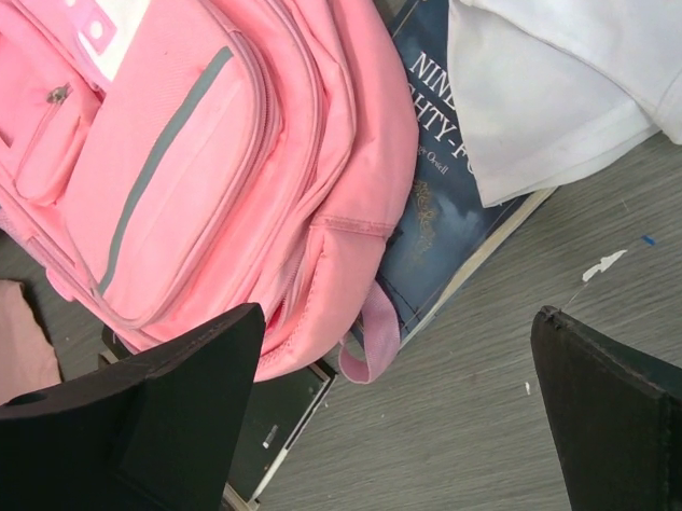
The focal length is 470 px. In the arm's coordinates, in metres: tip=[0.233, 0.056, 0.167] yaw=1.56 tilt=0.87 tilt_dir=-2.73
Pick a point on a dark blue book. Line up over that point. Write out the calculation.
Dark blue book: pixel (442, 231)
Going straight down, the gripper lands at: (508, 264)
Gap right in the image ≈ -0.034 m
Gap up in the image ≈ 0.022 m
Image right, in the arm's axes = (cos(yaw), sin(yaw)) = (cos(1.56), sin(1.56)) = (0.011, 1.000)
Image up, in the arm's axes = (-sin(yaw), cos(yaw)) = (-1.000, 0.011)
Move = gap right × image right + gap up × image up = -0.034 × (0.011, 1.000) + 0.022 × (-1.000, 0.011) = (-0.022, -0.034) m
New position = tip + move = (0.233, 0.056) + (-0.022, -0.034) = (0.211, 0.022) m
Distance to move = √((-0.022)² + (-0.034)²) = 0.040 m
Lined up to begin with (within 0.02 m)? 0.040 ≥ 0.02, so no
